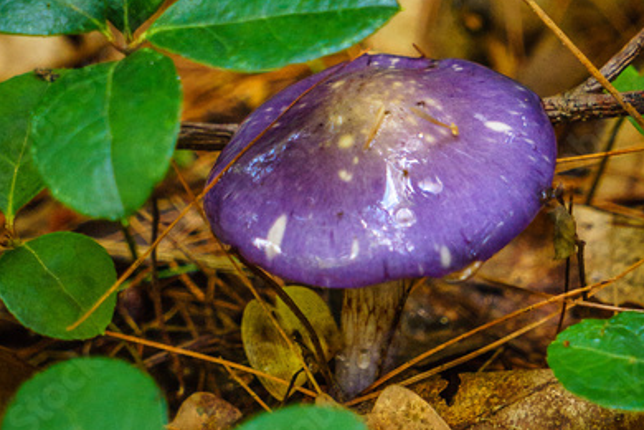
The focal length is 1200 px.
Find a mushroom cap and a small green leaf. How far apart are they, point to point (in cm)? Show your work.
Mushroom cap: at (382, 171), depth ≈ 17.7 cm
Small green leaf: at (274, 14), depth ≈ 16.5 cm
Gap across the image ≈ 2.6 cm
Depth gap = 17.7 − 16.5 = 1.2 cm
Total distance = √(gap across the image² + depth gap²) = √(2.6² + 1.2²) = 2.9 cm
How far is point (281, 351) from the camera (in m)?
0.202
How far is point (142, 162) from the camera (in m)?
0.148
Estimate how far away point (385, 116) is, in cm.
18.4
